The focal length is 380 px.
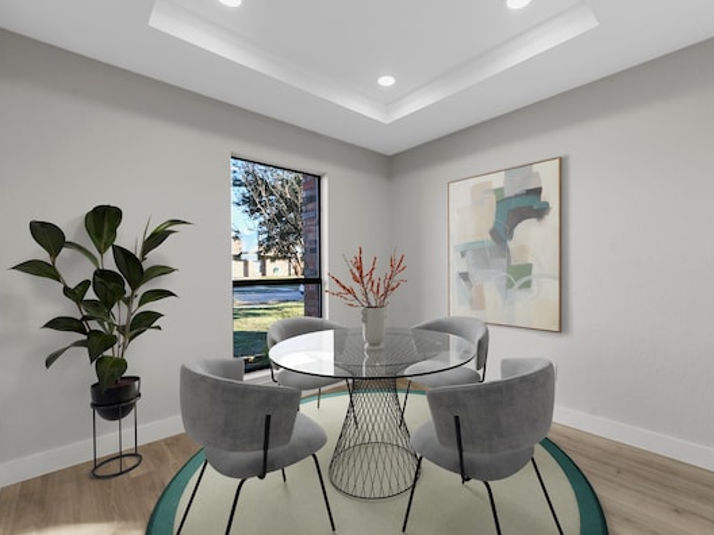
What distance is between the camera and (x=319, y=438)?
1.75 m

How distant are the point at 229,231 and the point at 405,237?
1946mm

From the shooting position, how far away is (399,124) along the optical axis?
3589mm

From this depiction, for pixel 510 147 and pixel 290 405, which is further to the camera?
pixel 510 147

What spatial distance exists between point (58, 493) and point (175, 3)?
113 inches

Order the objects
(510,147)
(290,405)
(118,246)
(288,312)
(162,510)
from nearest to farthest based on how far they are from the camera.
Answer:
(290,405)
(162,510)
(118,246)
(510,147)
(288,312)

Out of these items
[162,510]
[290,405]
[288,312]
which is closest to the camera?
[290,405]

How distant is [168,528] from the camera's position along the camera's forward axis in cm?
187

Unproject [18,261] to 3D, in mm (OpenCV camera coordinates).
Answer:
(-1966, -33, 2394)

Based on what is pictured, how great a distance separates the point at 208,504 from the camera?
2.04 metres

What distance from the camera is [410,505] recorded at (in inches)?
70.2

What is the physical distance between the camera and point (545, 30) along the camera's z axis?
2352 mm

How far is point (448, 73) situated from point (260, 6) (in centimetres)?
145

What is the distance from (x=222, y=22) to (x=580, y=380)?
138 inches

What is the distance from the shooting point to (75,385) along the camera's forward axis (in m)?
2.56

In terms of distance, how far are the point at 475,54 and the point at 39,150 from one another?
2905 millimetres

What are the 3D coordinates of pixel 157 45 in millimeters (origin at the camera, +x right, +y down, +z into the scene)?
(-1216, -1369, 2479)

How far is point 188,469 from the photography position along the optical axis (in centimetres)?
240

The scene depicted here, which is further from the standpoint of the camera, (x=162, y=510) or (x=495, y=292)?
(x=495, y=292)

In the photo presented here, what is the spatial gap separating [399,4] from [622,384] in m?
2.90

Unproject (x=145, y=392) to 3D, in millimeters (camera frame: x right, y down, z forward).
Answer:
(-1489, 891, 2824)

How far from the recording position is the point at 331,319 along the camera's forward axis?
3994 millimetres

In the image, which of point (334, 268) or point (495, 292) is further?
point (334, 268)
